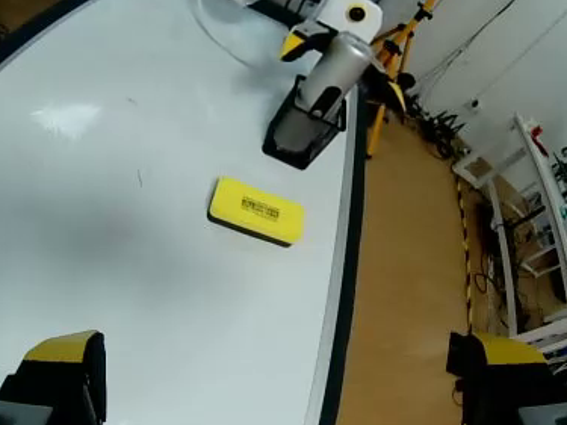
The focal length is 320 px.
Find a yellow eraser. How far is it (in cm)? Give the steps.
Location: (241, 207)
Endpoints: (213, 196), (301, 229)
Apparent size = √((301 − 213)² + (229 − 196)²) = 94 px
True size ≈ 10.8 cm
Depth = focal length × true size ÷ apparent size = 320 × 10.8 ÷ 94 = 36.8 cm
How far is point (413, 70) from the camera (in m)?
2.34
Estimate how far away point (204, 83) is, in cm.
46.3
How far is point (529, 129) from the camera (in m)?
1.75
